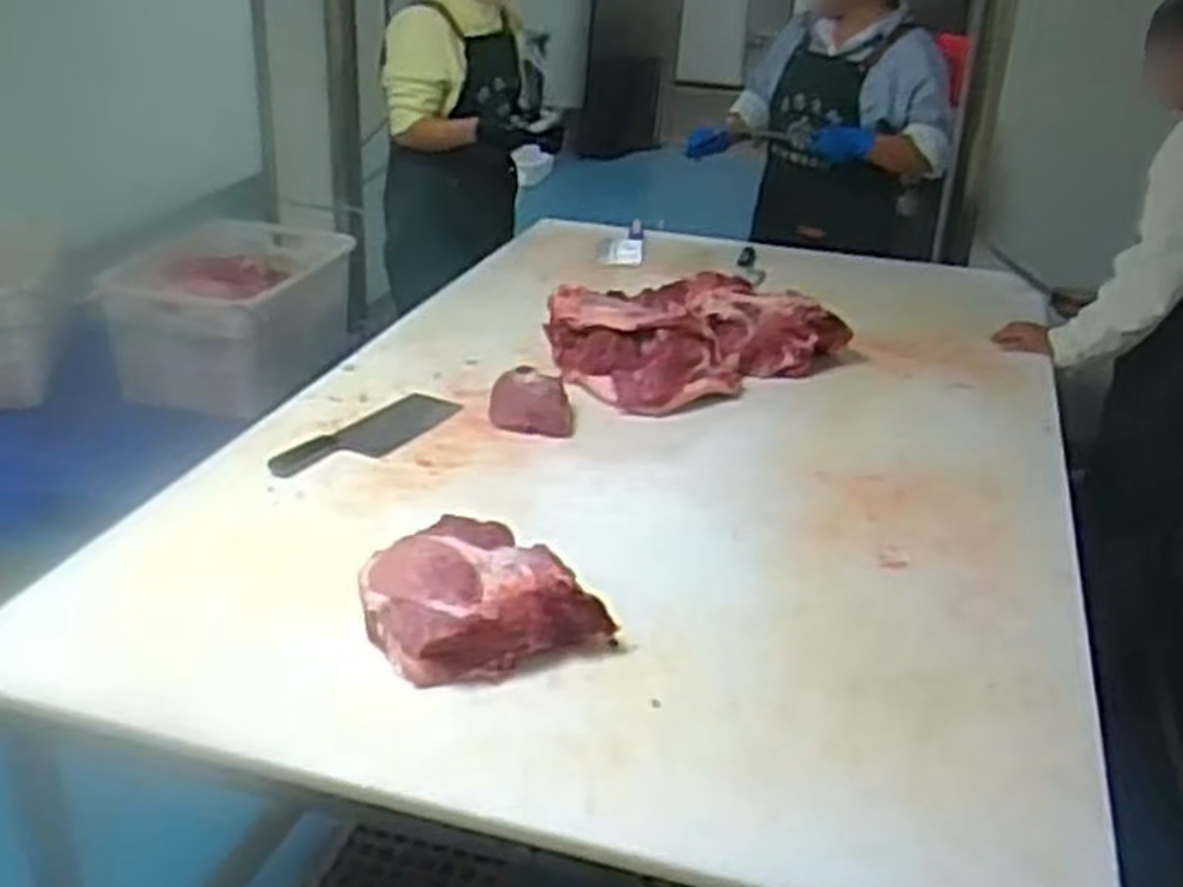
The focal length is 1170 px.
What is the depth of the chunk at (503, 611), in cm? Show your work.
Opposite edges: (363, 621), (614, 621)
Physical size ≈ 28.0 cm
Size in the image = 614 - 363 = 251 px
Depth = focal length * physical size / size in the image = 1170 * 28.0 / 251 = 130.5 cm
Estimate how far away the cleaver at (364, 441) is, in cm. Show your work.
Opposite edges: (278, 478), (450, 401)
Physical size ≈ 27.7 cm
Size in the image = sqrt((450 - 278)^2 + (478 - 401)^2) = 188 px
Depth = focal length * physical size / size in the image = 1170 * 27.7 / 188 = 172.4 cm
